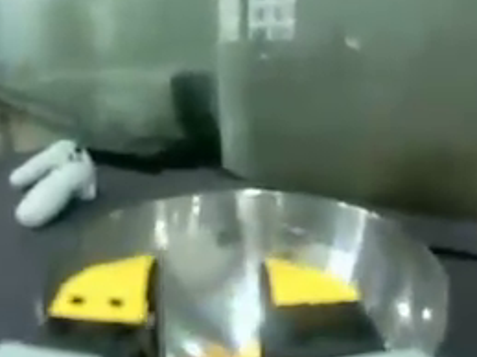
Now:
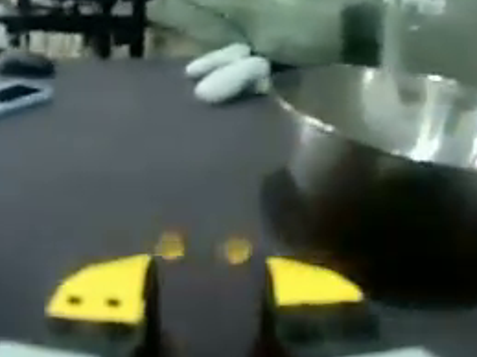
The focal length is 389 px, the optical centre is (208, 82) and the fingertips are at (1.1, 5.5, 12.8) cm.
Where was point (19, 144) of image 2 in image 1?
out of view
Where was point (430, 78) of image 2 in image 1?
[251, 203]
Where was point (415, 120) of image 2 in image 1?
[239, 259]
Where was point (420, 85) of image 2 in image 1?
[239, 220]
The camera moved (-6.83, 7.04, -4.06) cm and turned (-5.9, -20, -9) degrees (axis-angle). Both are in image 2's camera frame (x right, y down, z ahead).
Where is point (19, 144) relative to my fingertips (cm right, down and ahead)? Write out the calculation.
In image 1: out of view, so can't triangulate
Estimated depth: about 31.6 cm
Right of the camera: about -17.0 cm
Down from the camera: about 5.6 cm
From the fingertips = (right, down, depth) - fingertips = (-17.0, 5.6, 31.6) - (1.1, 5.5, 12.8) = (-18.1, 0.1, 18.8) cm
Would the fingertips close on that exact spot? no
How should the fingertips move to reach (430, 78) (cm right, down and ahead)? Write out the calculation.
In image 1: (251, 203)
Lens distortion: large, but it has little effect on this depth
Corrected for the turn = (251, 203) rotated by (5.9, 20, 9) degrees = (377, 186)
Shift in y = 186 - 78 = 108 px
Pixels from centre = 186 - 82 = 104 px
Depth = (focal length * move down - pixels from centre * move ahead) / shift = (389 * 7.04 - 104 * (-4.06)) / 108 = (2738.56 - (-422.24)) / 108 = 3160.8 / 108 = 29.3 cm
Right of the camera: about 18.8 cm
Down from the camera: about -0.4 cm
From the fingertips = (right, down, depth) - fingertips = (18.8, -0.4, 29.3) - (1.1, 5.5, 12.8) = (17.7, -5.9, 16.5) cm
Would the fingertips close on that exact spot? no
